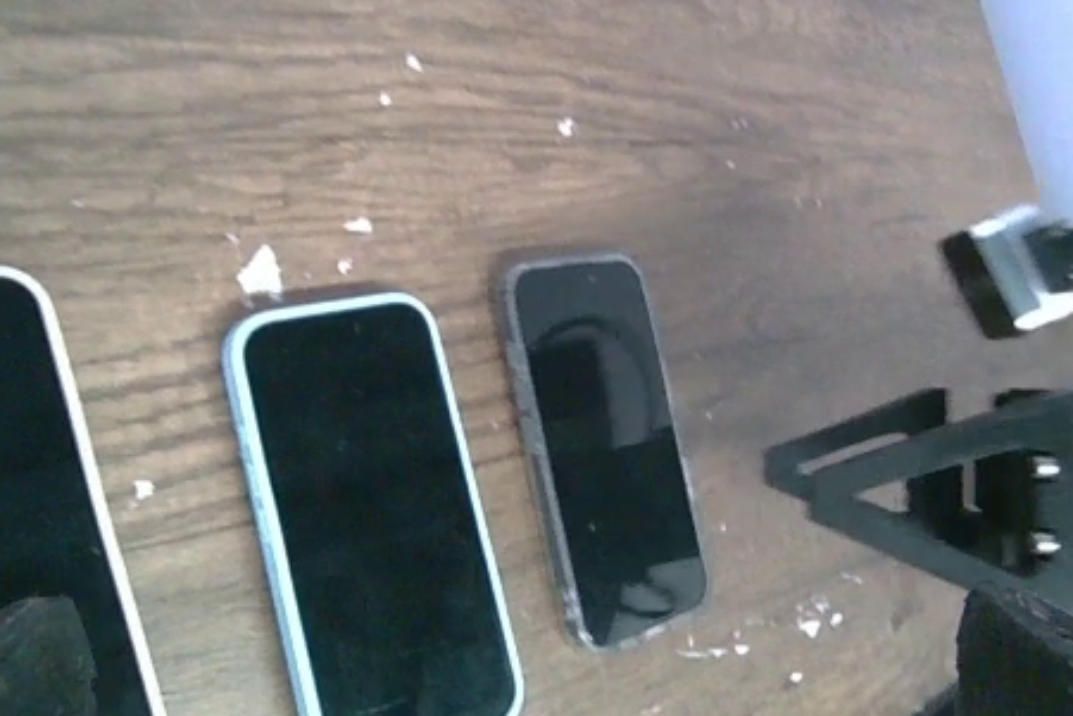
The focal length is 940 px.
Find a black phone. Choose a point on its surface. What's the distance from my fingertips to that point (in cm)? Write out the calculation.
Where the fingertips would meet: pixel (522, 649), depth: about 9.5 cm
Black phone: pixel (584, 348), depth: about 37.3 cm
Ahead = object depth - fingertip depth = 37.3 - 9.5 = 27.8 cm
Right of the fingertips: about 2.6 cm
Down from the fingertips: about -1.9 cm
Total distance = sqrt(ahead^2 + right^2 + down^2) = sqrt(27.8^2 + 2.6^2 + (-1.9)^2) = 28.0 cm
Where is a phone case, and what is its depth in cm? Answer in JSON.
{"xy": [303, 681], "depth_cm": 27.5}
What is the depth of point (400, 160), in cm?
35.2
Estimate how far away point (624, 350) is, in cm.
38.6
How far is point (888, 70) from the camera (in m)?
0.595
